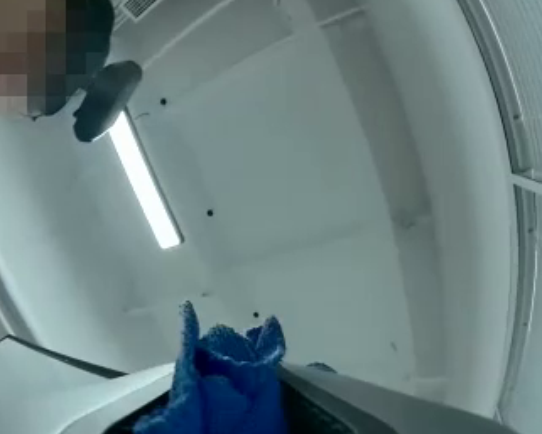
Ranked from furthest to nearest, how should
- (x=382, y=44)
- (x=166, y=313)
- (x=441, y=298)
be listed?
1. (x=166, y=313)
2. (x=441, y=298)
3. (x=382, y=44)

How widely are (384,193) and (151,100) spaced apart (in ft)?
6.540

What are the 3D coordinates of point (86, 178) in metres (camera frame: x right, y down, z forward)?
(-1.894, -0.446, 2.250)

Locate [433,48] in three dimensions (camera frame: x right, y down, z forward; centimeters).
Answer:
(68.8, -71.1, 90.3)

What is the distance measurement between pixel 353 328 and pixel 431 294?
0.703 meters

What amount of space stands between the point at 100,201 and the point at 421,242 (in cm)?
293.5

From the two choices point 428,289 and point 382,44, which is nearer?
point 382,44

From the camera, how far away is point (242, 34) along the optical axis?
5.404 ft

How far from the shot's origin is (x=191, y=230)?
2217 millimetres

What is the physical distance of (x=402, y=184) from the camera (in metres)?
1.686

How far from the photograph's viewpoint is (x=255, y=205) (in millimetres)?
2007

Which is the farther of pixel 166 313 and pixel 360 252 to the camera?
pixel 166 313

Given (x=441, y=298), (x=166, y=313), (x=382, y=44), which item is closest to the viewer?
(x=382, y=44)

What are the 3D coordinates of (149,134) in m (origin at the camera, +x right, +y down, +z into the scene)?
(-1.050, -0.750, 2.054)

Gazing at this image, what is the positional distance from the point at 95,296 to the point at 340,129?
2695 millimetres

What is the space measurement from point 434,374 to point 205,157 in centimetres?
284.4

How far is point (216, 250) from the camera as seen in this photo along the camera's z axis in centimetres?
221.2

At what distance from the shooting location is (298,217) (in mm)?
1945

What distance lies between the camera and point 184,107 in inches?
75.42

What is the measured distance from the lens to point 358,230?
184.9 centimetres

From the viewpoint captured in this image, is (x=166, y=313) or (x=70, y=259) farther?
(x=166, y=313)

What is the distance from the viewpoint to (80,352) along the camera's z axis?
72.68 inches

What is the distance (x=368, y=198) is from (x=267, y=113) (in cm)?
92.6
